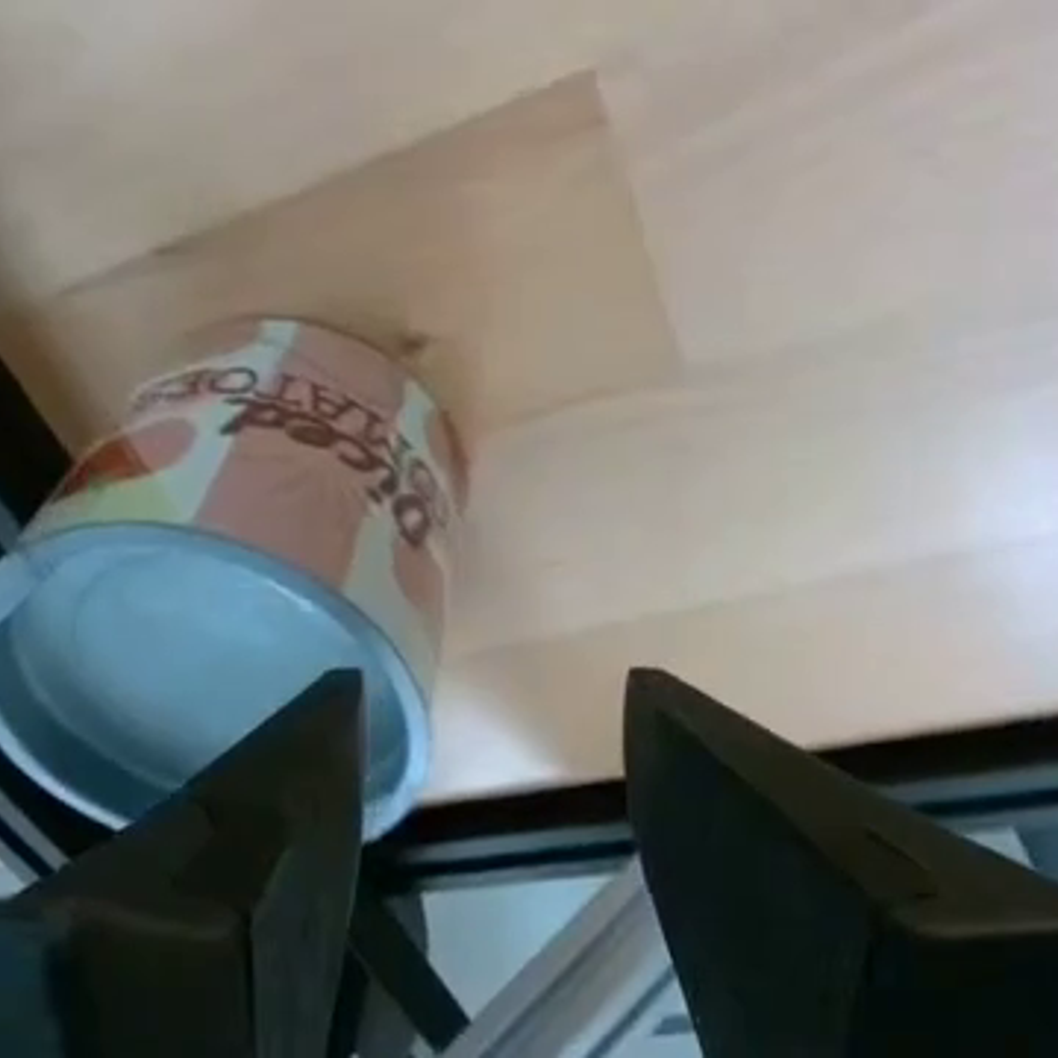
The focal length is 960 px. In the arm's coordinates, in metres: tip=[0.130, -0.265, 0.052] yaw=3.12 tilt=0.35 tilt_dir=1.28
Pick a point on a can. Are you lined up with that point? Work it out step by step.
Can: at (318, 465)
Spot straight below the gripper: (502, 410)
Error right in the image: about -0.025 m
Error up in the image: about 0.011 m (as if seen from straight overhead; perspective puts the point's pixel below the landing spot)
Image right, in the arm's axes = (cos(yaw), sin(yaw)) = (cos(3.12), sin(3.12)) = (-1.000, 0.022)
Image up, in the arm's axes = (-sin(yaw), cos(yaw)) = (-0.022, -1.000)
Move = error right * image right + error up * image up = -0.025 * (-1.000, 0.022) + 0.011 * (-0.022, -1.000) = (0.025, -0.012) m
Target = tip + move = (0.130, -0.265) + (0.025, -0.012) = (0.155, -0.277) m
Length of the move = sqrt(0.025^2 + (-0.012)^2) = 0.028 m
Lined up (within 0.02 m)? 0.028 >= 0.02, so no
